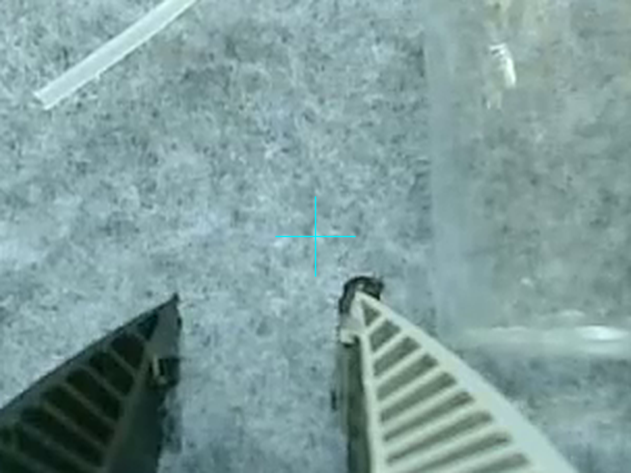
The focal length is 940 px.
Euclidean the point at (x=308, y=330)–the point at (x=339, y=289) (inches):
0.3
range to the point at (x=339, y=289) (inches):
5.4
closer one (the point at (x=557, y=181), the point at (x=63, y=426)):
point at (x=63, y=426)
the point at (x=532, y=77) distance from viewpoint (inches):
5.4
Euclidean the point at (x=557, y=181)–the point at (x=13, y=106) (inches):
3.2
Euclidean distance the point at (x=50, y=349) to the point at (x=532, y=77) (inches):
3.2
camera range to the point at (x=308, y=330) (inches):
5.4
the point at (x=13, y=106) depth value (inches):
5.4
